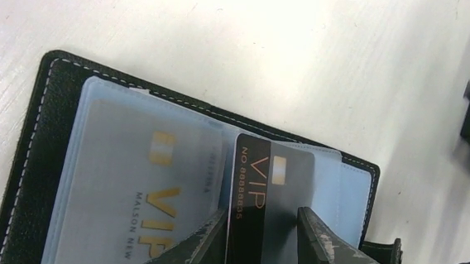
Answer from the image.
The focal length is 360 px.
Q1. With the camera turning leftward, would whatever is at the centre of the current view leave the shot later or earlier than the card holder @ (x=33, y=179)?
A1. earlier

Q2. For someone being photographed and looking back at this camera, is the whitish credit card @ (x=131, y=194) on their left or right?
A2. right

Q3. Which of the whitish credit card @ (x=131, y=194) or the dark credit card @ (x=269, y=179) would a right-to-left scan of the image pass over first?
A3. the dark credit card

